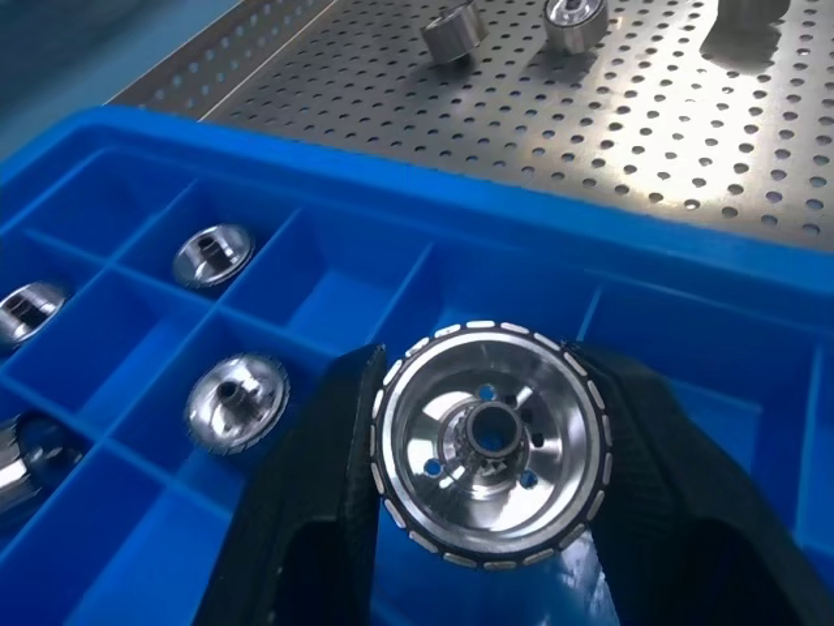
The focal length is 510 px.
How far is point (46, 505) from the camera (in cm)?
13.9
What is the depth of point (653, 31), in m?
0.30
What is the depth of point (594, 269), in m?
0.14
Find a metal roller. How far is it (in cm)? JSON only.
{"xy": [490, 449], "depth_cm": 8.0}
